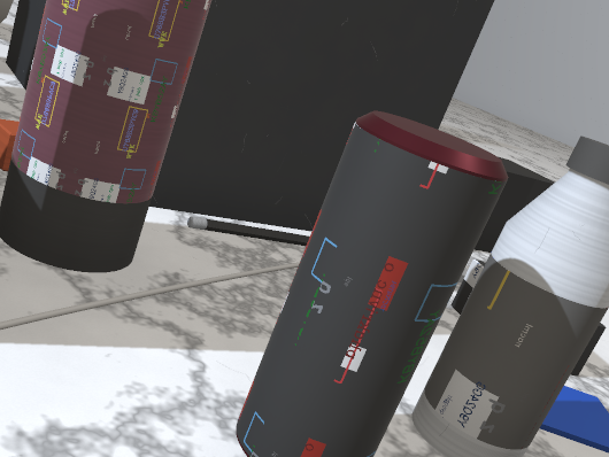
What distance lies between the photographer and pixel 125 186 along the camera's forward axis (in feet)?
1.154

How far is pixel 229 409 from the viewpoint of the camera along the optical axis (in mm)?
291

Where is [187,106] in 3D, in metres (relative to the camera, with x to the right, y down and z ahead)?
(-0.078, -0.081, 0.473)

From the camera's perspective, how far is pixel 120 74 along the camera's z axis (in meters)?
0.326

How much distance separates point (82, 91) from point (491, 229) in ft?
1.597

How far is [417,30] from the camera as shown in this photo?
54.3 cm

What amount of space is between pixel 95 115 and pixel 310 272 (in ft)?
0.491

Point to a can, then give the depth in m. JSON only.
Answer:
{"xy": [365, 301], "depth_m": 0.230}

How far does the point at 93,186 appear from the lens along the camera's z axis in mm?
342

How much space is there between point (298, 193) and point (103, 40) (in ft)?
0.832

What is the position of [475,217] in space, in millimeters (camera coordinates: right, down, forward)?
(53, -3, 228)

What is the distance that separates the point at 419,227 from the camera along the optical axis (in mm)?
223

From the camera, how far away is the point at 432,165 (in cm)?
21.7

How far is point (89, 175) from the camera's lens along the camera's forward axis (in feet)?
1.114

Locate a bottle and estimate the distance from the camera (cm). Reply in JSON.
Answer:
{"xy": [532, 312], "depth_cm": 29.8}
